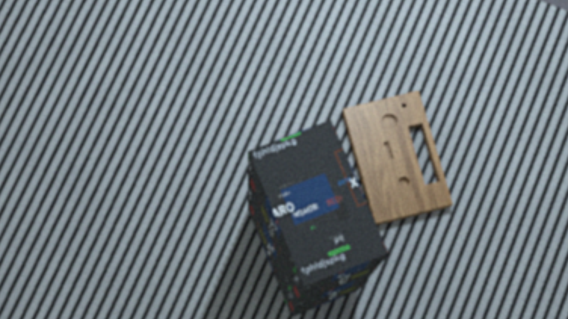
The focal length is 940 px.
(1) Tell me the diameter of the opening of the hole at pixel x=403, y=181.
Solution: 1.2 centimetres
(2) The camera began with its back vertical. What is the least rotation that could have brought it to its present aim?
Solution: 74°
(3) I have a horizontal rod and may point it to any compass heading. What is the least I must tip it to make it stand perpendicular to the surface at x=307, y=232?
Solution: 90°
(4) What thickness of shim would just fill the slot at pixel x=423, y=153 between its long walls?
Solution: 1.6 centimetres
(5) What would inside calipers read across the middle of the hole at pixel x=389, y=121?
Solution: 1.8 centimetres
